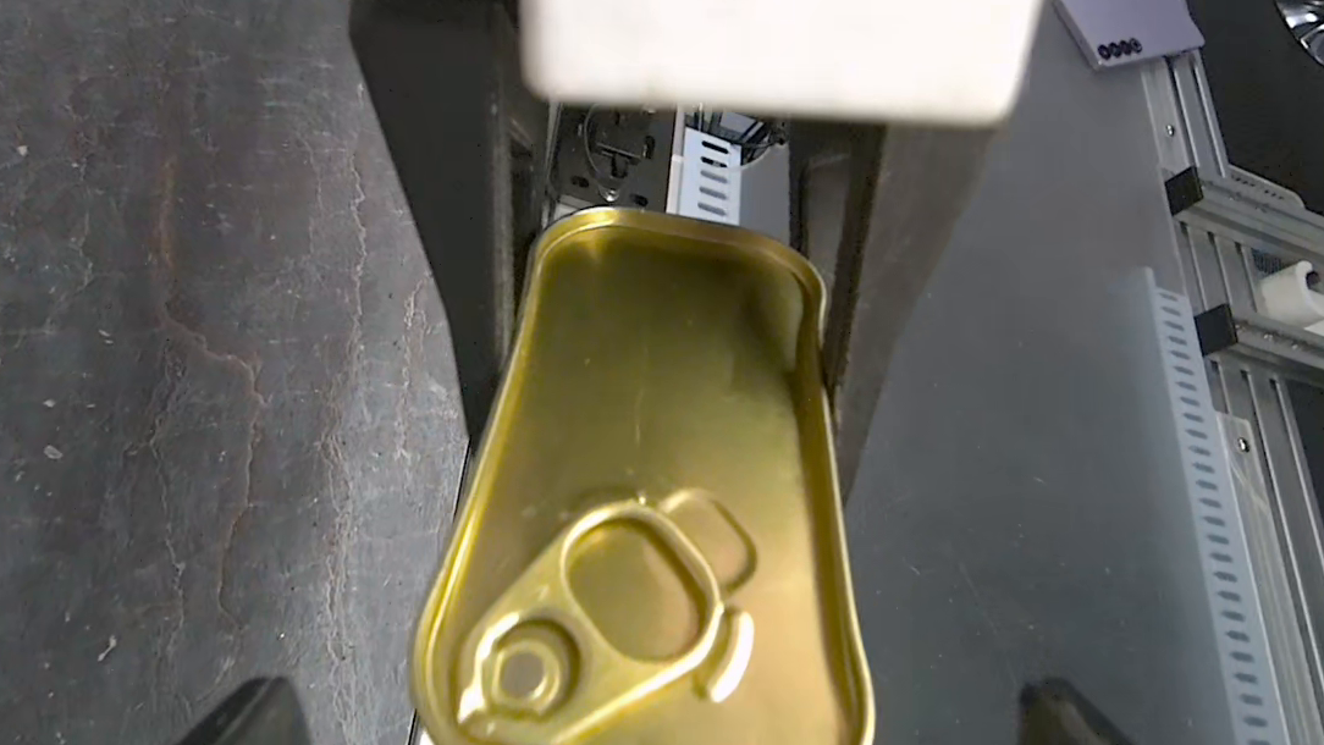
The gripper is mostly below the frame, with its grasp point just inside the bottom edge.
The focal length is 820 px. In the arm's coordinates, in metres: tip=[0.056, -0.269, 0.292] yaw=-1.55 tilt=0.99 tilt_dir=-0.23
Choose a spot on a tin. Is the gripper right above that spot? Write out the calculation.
Tin: at (643, 697)
Spot straight below the gripper: (647, 735)
Error right in the picture ≈ 0.000 m
Error up in the picture ≈ 0.004 m
Picture right, in the arm's axes = (cos(yaw), sin(yaw)) = (cos(-1.55), sin(-1.55)) = (0.021, -1.000)
Picture up, in the arm's axes = (-sin(yaw), cos(yaw)) = (1.000, 0.021)
Move = error right × picture right + error up × picture up = 0.000 × (0.021, -1.000) + 0.004 × (1.000, 0.021) = (0.004, 0.000) m
New position = tip + move = (0.056, -0.269) + (0.004, 0.000) = (0.060, -0.269) m
Distance to move = √(0.004² + 0.000²) = 0.004 m
Lined up (within 0.02 m)? 0.004 < 0.02, so yes
